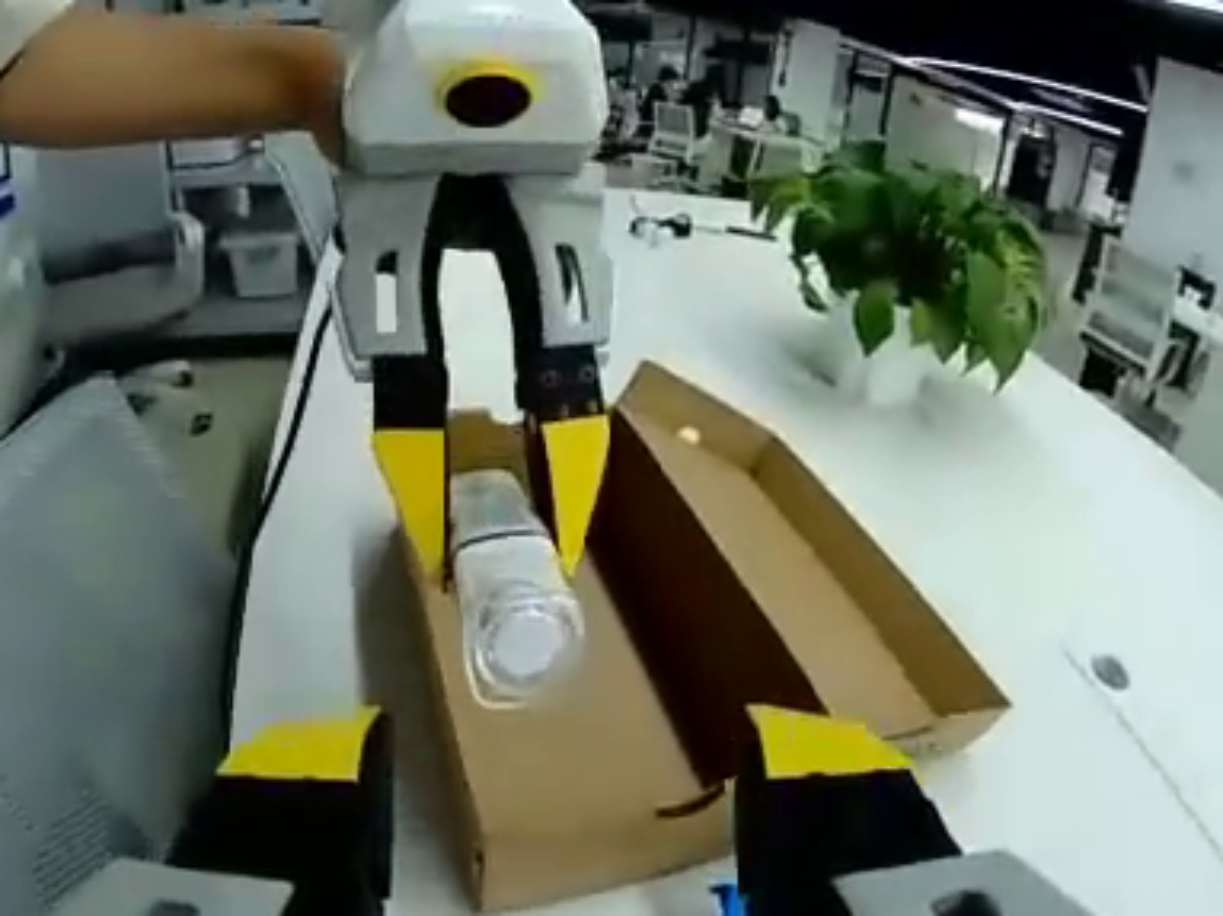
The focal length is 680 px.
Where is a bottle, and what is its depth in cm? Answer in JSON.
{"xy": [518, 601], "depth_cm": 14.4}
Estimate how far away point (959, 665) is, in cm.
33.6
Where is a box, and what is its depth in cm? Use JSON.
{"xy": [576, 825], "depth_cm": 20.2}
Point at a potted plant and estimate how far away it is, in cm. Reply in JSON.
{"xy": [918, 260], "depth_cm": 60.7}
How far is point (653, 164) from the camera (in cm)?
538.3
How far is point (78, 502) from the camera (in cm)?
28.1
